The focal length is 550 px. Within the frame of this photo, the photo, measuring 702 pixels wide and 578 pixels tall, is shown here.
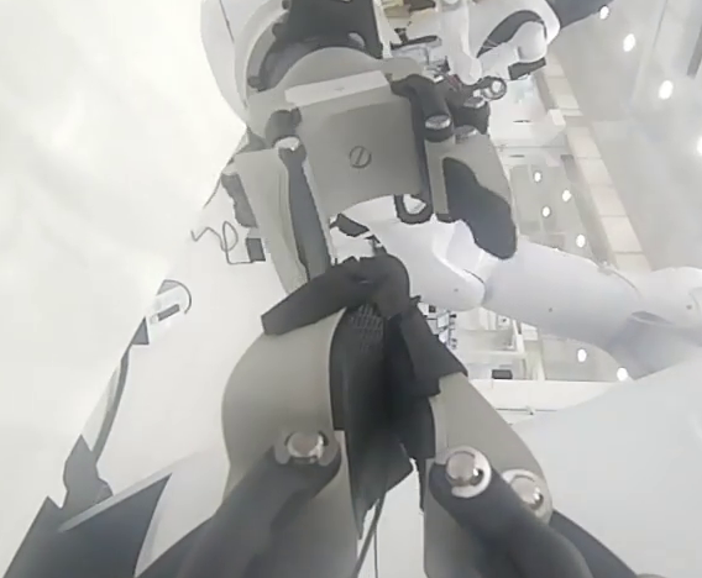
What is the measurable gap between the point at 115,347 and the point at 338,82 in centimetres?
33.8

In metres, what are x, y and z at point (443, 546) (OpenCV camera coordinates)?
(0.015, 0.041, 0.083)

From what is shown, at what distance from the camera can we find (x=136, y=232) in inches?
19.91

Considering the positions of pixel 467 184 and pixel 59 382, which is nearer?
pixel 467 184

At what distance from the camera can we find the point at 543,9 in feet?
7.399

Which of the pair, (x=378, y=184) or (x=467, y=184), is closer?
(x=467, y=184)

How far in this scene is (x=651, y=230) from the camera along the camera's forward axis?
5.566m

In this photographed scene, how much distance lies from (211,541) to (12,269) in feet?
1.150

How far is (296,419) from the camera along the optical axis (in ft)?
0.345

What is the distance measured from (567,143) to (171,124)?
20.972 ft

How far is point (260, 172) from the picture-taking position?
0.187 metres

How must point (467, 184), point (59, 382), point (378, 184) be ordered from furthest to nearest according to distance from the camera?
point (59, 382) → point (378, 184) → point (467, 184)

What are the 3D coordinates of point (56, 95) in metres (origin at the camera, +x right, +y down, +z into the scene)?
(-0.200, -0.131, 0.413)

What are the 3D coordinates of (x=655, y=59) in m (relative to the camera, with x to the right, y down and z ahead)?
(3.219, -2.365, 5.669)

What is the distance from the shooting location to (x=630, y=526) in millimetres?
358

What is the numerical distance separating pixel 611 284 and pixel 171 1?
20.69 inches

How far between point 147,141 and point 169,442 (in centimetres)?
157.1

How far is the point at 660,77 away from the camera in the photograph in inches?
223.74

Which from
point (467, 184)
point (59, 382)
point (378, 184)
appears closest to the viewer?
point (467, 184)

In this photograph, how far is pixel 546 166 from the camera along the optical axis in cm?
611.9

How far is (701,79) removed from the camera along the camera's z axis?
5262mm

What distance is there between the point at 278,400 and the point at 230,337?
2.353 metres
